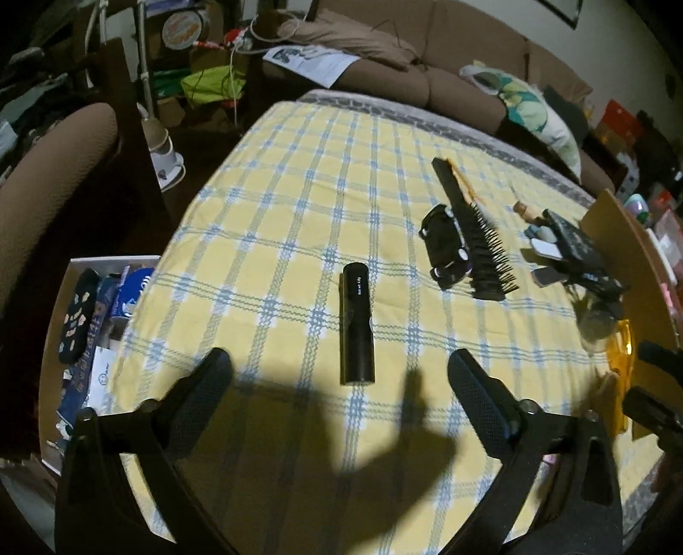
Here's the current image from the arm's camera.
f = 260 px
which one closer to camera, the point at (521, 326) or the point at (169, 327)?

the point at (169, 327)

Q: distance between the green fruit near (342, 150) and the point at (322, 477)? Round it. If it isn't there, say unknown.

unknown

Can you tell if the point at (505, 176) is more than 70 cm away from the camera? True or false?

false

